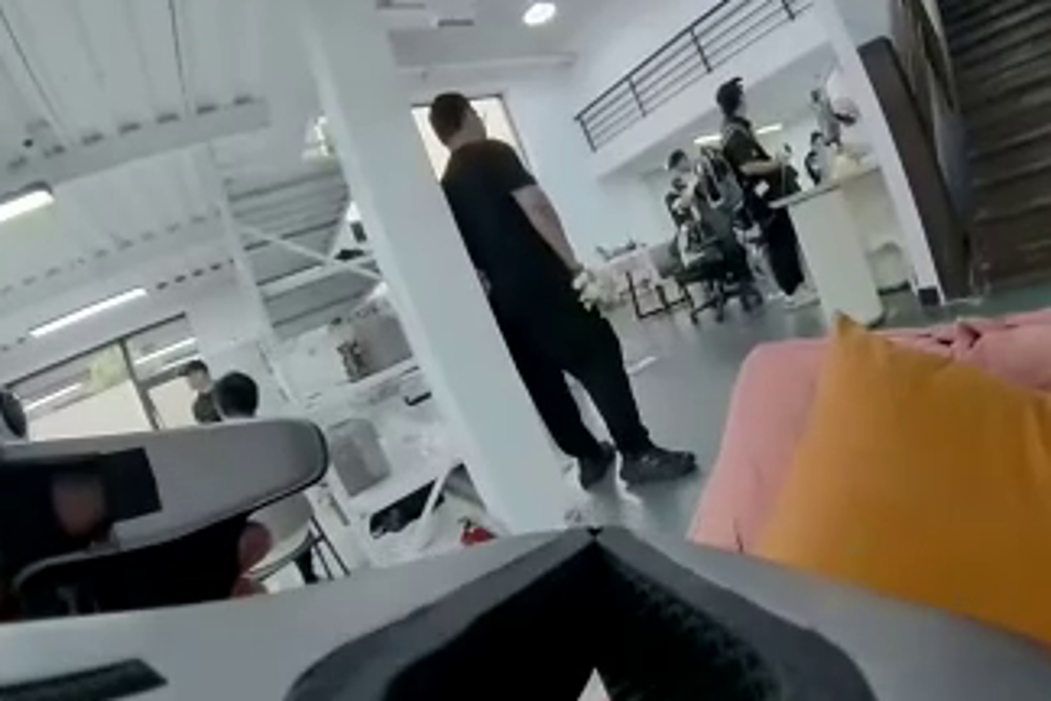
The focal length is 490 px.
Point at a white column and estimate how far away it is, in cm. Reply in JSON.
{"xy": [413, 235], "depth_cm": 155.6}
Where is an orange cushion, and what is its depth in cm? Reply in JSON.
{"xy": [955, 488], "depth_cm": 35.3}
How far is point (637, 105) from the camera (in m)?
7.43
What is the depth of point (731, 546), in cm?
58.9
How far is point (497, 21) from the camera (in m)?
6.91
